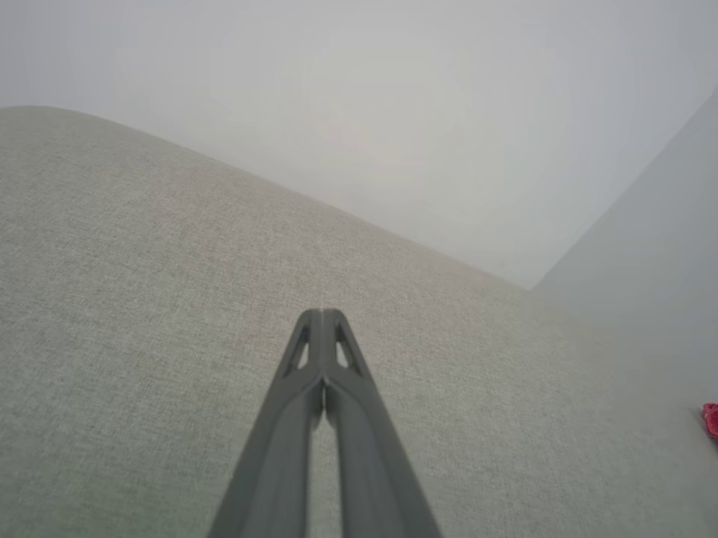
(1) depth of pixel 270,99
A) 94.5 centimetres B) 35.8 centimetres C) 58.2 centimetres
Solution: C) 58.2 centimetres
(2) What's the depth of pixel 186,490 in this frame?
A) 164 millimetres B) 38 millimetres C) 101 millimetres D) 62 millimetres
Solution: A) 164 millimetres
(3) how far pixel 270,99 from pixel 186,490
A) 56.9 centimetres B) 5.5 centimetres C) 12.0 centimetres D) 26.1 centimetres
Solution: A) 56.9 centimetres
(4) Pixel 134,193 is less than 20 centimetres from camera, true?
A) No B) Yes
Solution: A) No
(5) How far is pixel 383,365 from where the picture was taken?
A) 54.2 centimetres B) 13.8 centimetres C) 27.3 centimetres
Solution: C) 27.3 centimetres
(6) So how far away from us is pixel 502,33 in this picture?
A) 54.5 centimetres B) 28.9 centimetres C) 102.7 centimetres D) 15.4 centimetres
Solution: A) 54.5 centimetres
